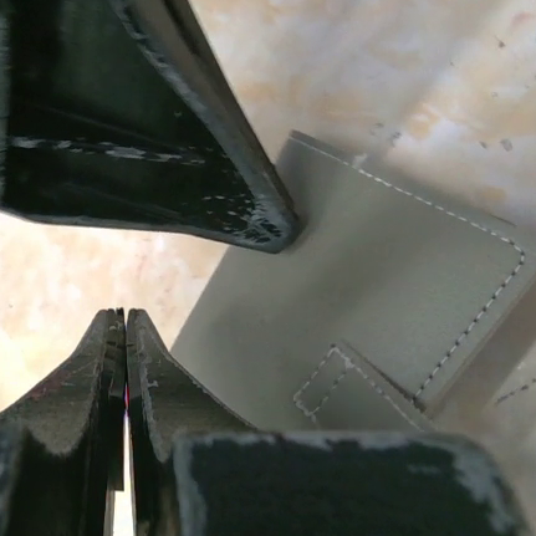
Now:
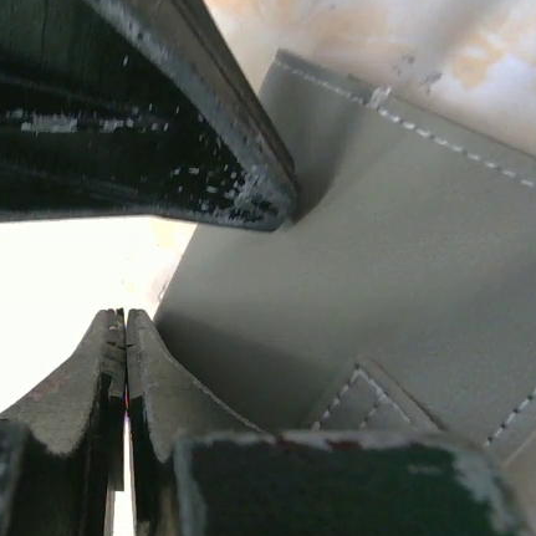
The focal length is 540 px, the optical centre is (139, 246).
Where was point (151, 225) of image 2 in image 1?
[188, 263]
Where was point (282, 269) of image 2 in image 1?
[293, 272]
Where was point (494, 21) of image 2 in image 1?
[431, 98]
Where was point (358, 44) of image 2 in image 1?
[344, 117]
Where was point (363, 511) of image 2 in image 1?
on the gripper
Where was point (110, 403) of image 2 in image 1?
on the gripper
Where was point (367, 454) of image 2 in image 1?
on the gripper
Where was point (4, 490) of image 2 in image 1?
on the gripper
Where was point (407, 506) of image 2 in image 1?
on the gripper
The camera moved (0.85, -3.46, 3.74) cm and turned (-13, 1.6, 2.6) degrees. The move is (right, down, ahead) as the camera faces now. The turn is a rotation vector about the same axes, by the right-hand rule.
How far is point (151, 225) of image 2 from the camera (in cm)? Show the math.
In image 1: (188, 263)
Lens distortion: small
Corrected for the turn = (188, 263) rotated by (13, -1.6, -2.6) degrees = (171, 137)
Parallax in y = 137 - 225 = -88 px
Pixels from centre = 137 - 246 = -109 px
Depth = (focal length × move down - pixels from centre × move ahead) / parallax = (540 × (-3.46) - (-109) × 3.74) / (-88) = (-1868.4 - (-407.66)) / (-88) = -1460.74 / (-88) = 16.6 cm
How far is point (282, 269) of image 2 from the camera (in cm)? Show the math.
In image 1: (293, 272)
Lens distortion: small
Corrected for the turn = (293, 272) rotated by (13, -1.6, -2.6) degrees = (277, 142)
Parallax in y = 142 - 269 = -127 px
Pixels from centre = 142 - 246 = -104 px
Depth = (focal length × move down - pixels from centre × move ahead) / parallax = (540 × (-3.46) - (-104) × 3.74) / (-127) = (-1868.4 - (-388.96)) / (-127) = -1479.44 / (-127) = 11.6 cm
